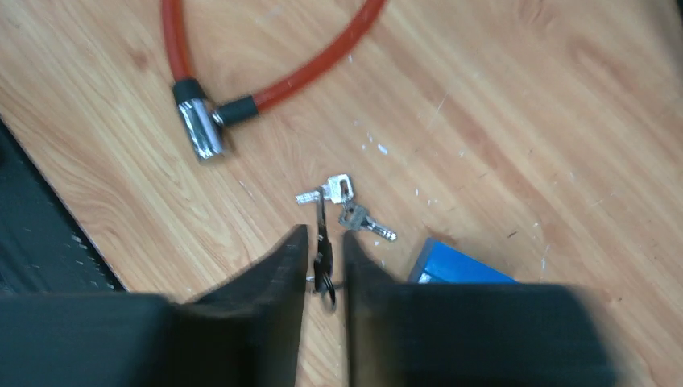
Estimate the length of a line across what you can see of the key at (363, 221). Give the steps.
Actual span ≈ 4.2 cm
Endpoints: (342, 211), (396, 238)
Apparent span = √((396 − 342)² + (238 − 211)²) = 60 px
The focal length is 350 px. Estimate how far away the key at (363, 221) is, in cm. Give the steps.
Distance from the camera = focal length × actual span / apparent span = 350 × 4.2 / 60 = 24.5 cm
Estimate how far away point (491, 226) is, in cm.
23.5
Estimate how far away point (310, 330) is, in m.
0.242
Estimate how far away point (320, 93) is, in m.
0.250
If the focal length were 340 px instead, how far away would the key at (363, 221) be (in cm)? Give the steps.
Distance from the camera = focal length × actual span / apparent span = 340 × 4.2 / 60 = 23.8 cm
